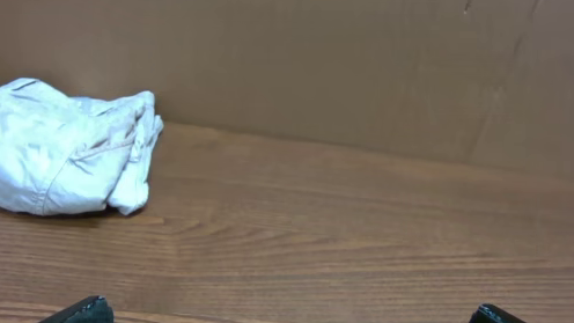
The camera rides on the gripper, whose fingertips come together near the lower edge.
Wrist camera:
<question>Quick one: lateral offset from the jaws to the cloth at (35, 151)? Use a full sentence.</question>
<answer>To line the gripper up with the cloth, it needs to move 10.0 inches left.</answer>
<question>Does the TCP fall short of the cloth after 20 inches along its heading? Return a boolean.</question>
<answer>false</answer>
